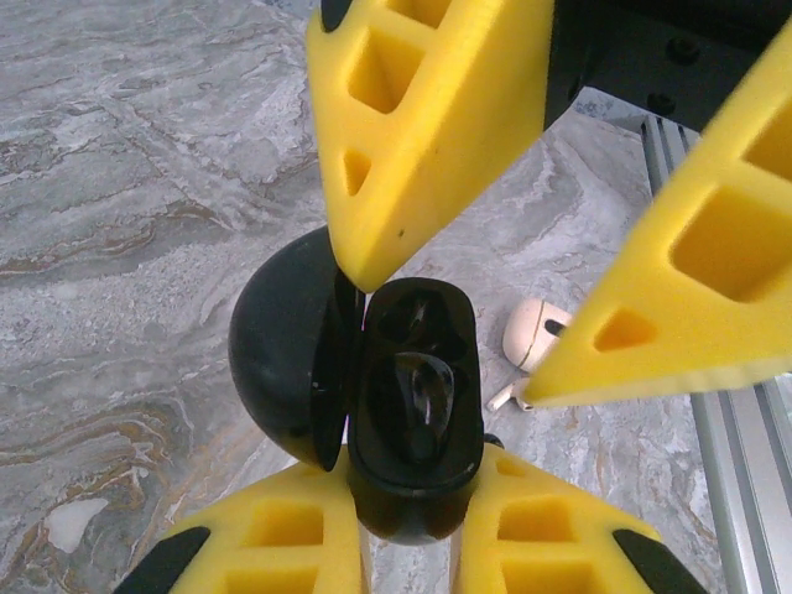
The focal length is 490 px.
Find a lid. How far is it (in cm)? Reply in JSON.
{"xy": [298, 312], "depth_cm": 7.0}
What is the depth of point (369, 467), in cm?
6.8
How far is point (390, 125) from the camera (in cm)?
7.0
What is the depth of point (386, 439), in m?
0.07
